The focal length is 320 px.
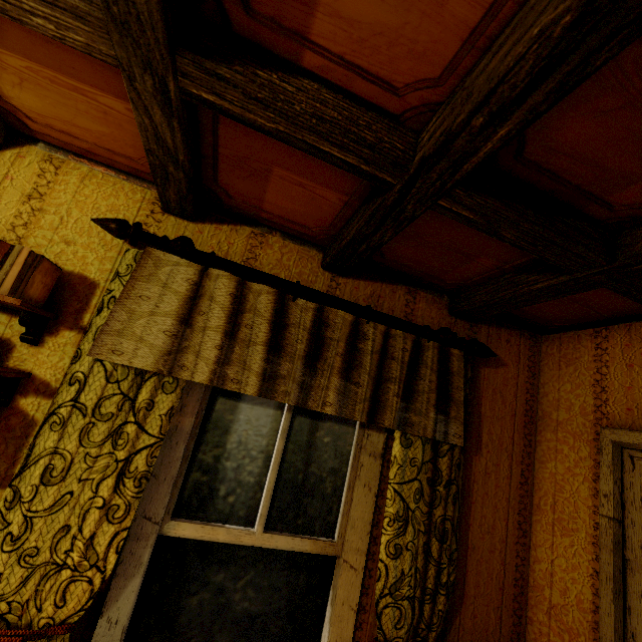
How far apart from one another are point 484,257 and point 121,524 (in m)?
1.88

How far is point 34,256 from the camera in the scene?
1.18 metres

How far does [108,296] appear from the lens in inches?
51.4

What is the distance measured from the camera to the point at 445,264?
1.68 metres

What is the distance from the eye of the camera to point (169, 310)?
1.29m

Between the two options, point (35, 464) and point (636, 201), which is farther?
point (35, 464)

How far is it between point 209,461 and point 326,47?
1603 mm

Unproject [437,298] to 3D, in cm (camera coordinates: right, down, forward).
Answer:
(73, -14, 200)

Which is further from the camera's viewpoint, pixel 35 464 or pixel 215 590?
pixel 215 590

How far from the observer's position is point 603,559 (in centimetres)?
151

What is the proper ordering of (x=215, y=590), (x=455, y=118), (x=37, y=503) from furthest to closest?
(x=215, y=590)
(x=37, y=503)
(x=455, y=118)

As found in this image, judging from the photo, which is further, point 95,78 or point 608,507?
point 608,507

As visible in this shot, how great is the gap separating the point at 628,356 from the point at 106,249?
8.76 ft

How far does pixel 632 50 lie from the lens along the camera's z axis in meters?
0.68

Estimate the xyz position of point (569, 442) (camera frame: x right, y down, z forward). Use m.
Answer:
(1.43, 0.70, 1.84)

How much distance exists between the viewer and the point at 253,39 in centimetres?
83

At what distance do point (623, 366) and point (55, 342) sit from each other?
2.75 meters

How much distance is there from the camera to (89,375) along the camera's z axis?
1201mm

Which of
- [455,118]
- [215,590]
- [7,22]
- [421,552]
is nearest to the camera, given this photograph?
[455,118]

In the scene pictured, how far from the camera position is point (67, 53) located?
1.00 metres

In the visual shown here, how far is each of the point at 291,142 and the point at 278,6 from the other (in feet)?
0.99

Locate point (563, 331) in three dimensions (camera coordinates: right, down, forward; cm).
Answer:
(156, 7, 207)

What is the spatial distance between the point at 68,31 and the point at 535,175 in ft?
4.48
